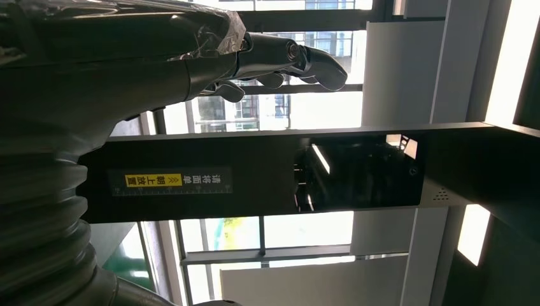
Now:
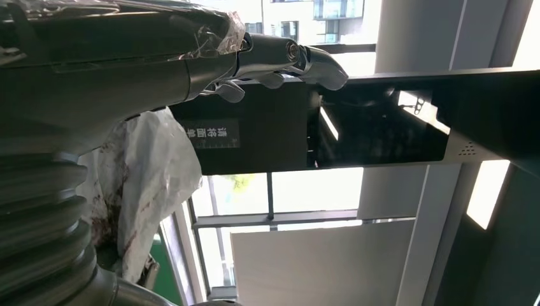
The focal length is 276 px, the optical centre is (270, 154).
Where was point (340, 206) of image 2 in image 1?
[333, 242]
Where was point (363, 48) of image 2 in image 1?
[351, 88]
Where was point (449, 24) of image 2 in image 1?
[430, 68]
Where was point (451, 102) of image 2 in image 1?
[423, 152]
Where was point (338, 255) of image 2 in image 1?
[331, 293]
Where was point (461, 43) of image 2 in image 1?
[442, 85]
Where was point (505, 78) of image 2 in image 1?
[468, 132]
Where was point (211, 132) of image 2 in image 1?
[205, 179]
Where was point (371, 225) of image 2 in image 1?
[364, 261]
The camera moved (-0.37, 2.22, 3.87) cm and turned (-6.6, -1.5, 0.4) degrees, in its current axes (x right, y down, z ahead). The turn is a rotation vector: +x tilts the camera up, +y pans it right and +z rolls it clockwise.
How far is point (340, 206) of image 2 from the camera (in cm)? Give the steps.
Same point in image 1: (333, 242)
Lens distortion: small
Without the rotation = (333, 242) rotated by (6.6, 1.5, -0.4) degrees = (339, 208)
Parallax in y = 208 - 206 = 2 px, too small to triangulate
Depth by eye ≈ 316.3 cm
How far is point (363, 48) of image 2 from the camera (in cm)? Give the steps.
Same point in image 1: (351, 88)
Lens distortion: small
Without the rotation = (351, 88) rotated by (6.6, 1.5, -0.4) degrees = (361, 52)
Parallax in y = 52 - 48 = 4 px, too small to triangulate
Depth by eye ≈ 256.2 cm
